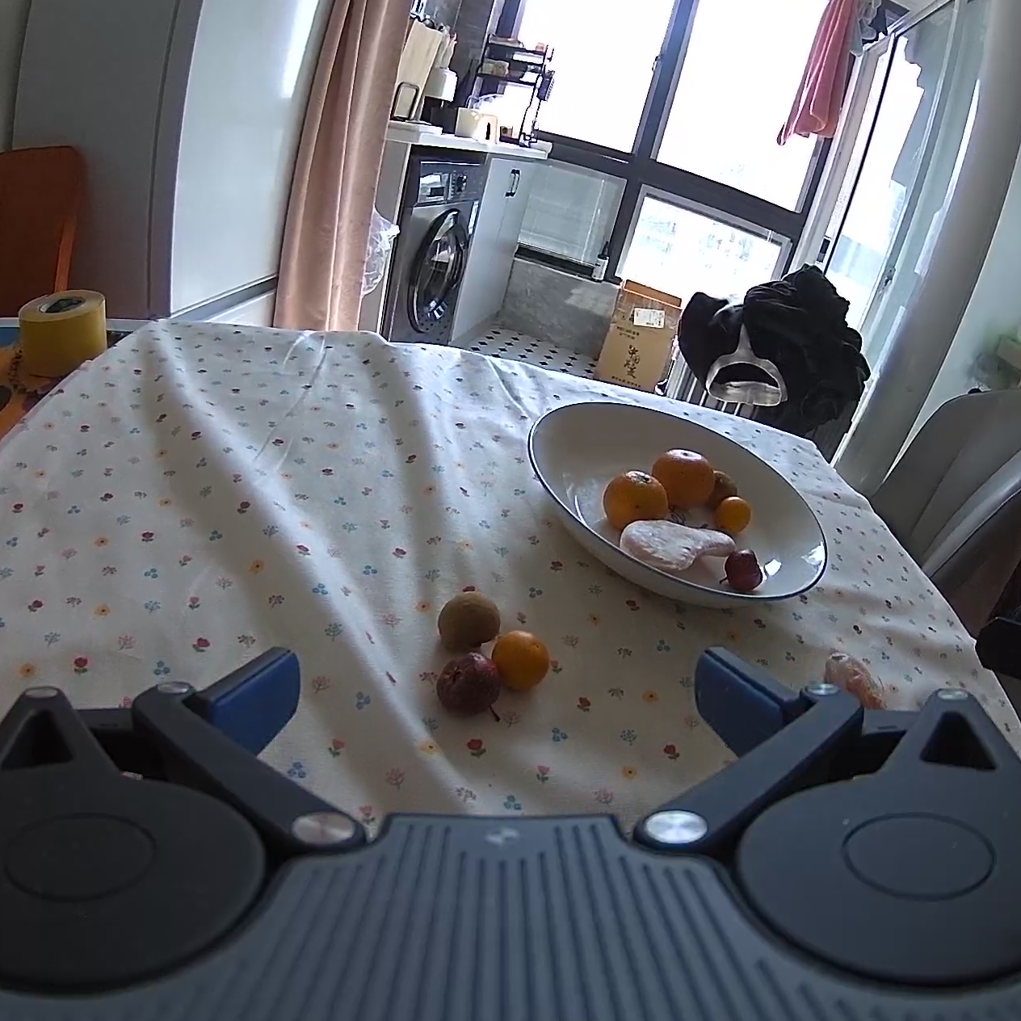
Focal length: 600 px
Prompt: Does nudging the small orange seen at x=634, y=497 toward the right edge of the picture mean closing in on the yellow tape roll sideways?
Response: no

Prompt: Which appears later when sweeping across the photo from right to left, the small orange seen at x=634, y=497 or the brown fruit seen at x=468, y=621?
Response: the brown fruit

Prompt: Suppose the dark red fruit seen at x=468, y=686 gets towed away from the yellow tape roll. Which side of the dark red fruit seen at x=468, y=686 is at the front, left or right?
Response: right

Prompt: Pulled directly away from the camera, would the yellow tape roll lead the way ahead of the dark red fruit seen at x=468, y=686?
Response: yes

